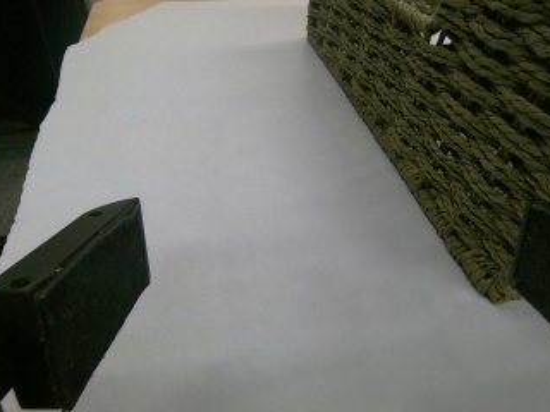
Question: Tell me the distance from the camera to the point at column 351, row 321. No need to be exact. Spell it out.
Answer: Seventeen centimetres

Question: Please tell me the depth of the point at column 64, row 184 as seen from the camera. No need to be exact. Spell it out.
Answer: Twenty-four centimetres

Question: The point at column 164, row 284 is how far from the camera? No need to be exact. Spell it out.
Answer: Nineteen centimetres

